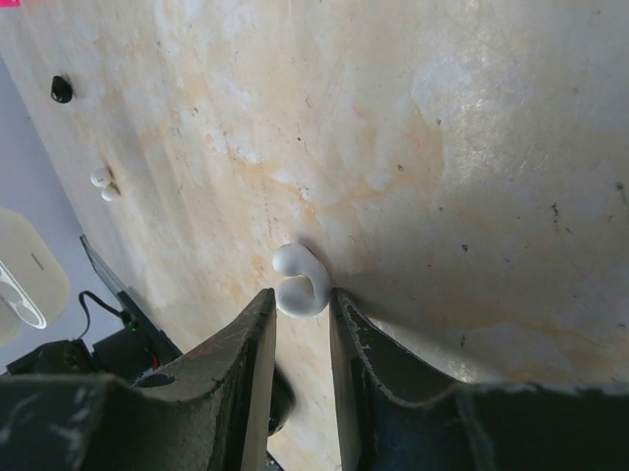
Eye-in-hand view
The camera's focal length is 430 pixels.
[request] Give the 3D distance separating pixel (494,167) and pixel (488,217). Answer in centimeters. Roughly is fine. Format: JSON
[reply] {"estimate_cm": 1}
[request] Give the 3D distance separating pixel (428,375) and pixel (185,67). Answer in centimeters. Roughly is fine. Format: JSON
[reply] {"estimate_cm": 15}
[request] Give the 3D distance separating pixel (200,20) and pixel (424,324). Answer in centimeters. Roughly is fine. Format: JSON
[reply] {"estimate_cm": 12}
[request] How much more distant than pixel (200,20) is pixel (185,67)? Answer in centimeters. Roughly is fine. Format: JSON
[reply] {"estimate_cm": 2}
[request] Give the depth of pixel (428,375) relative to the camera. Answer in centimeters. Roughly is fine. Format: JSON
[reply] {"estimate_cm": 8}
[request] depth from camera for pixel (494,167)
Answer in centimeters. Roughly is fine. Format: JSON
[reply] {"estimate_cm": 8}
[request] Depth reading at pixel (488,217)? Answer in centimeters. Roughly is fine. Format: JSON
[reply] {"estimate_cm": 9}
